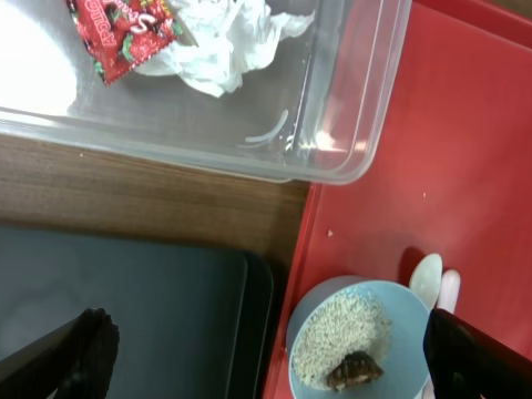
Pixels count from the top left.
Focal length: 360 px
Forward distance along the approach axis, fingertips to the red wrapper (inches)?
approximately 6.2 in

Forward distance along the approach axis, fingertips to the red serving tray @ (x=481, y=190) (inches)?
approximately 8.8 in

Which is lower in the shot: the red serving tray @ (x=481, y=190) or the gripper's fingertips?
the gripper's fingertips

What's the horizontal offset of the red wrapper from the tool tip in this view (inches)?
left: 3.2 in

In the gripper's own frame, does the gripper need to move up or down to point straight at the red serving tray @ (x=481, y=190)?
down

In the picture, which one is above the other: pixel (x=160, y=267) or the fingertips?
pixel (x=160, y=267)

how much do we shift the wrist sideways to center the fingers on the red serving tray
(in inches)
right: 7.5 in

